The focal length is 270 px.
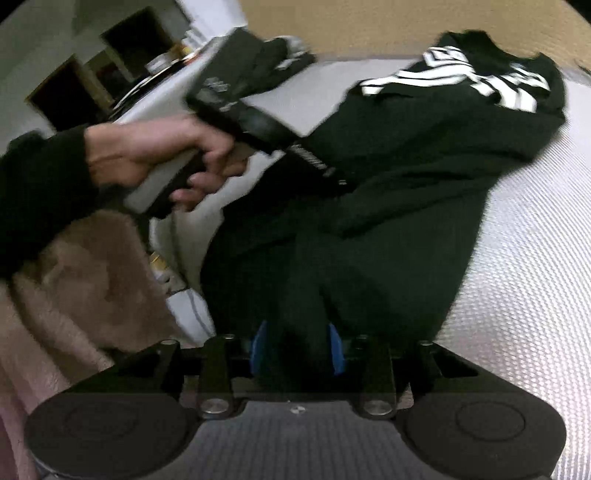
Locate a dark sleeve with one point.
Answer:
[41, 199]

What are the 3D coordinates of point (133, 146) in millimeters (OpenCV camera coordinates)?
(-133, -91, 194)

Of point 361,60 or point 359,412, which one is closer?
point 359,412

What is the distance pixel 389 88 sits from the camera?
31.5 cm

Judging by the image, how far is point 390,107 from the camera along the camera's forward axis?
0.977ft

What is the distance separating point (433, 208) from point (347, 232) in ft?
0.254

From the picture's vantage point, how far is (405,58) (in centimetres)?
44.2

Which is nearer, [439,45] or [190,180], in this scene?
[190,180]

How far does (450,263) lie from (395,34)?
0.548m

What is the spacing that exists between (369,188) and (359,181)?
2.1cm

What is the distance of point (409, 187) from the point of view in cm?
22.4

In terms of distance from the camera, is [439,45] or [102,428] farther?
[439,45]

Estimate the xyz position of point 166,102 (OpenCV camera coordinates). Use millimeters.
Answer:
(-327, -399, 599)

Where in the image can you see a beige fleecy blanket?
(85, 281)

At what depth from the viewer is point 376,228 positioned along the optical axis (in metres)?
0.218

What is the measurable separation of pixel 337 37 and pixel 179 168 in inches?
23.26

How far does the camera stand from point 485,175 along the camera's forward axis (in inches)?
7.79

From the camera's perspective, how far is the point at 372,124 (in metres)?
0.299

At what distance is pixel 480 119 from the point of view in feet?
0.682
